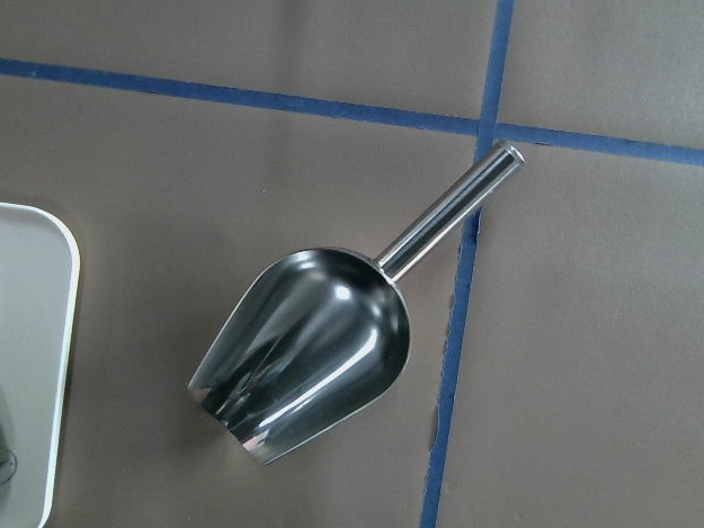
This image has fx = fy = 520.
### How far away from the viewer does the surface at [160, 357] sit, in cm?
33.8 cm

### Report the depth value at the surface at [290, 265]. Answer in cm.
29.2 cm

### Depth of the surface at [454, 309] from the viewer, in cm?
33.1 cm

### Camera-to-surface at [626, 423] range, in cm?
33.2 cm

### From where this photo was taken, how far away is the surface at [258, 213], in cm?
33.2 cm

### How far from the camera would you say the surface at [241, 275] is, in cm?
33.4 cm

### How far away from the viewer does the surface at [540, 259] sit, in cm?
32.8 cm

